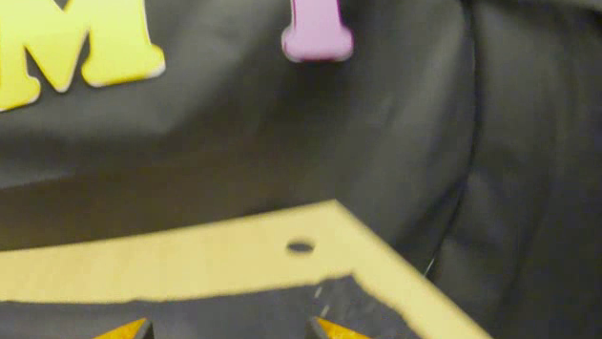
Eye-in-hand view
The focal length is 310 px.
pixel x=5, y=222 z distance from camera: 42 cm
pixel x=443, y=116 camera depth: 77 cm
pixel x=310, y=115 camera depth: 67 cm
pixel x=10, y=328 → pixel x=334, y=67 length: 84 cm
depth of pixel x=10, y=328: 25 cm
farther one between pixel x=334, y=67 and pixel x=179, y=252: Pixel x=334, y=67
